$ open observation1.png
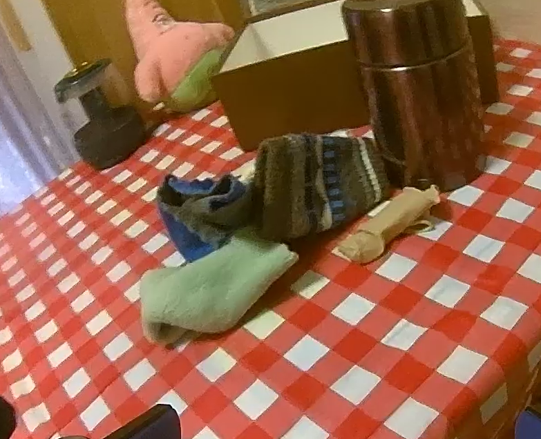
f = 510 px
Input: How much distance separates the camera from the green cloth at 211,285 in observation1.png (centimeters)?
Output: 42.8
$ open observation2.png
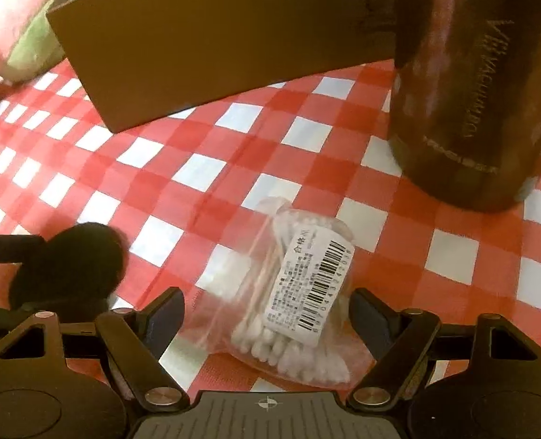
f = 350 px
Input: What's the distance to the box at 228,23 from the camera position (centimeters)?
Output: 21.1
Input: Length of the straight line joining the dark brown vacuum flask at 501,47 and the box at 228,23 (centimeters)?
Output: 17.2
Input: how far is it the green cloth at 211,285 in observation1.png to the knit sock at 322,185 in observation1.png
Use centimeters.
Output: 14.1
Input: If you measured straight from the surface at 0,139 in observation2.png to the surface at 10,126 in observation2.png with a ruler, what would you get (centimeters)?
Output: 1.9
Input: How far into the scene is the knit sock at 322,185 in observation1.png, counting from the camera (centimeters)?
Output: 48.3
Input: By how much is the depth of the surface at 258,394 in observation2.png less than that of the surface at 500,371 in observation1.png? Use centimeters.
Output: 25.4
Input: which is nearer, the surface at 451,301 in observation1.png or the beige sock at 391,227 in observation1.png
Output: surface at 451,301 in observation1.png
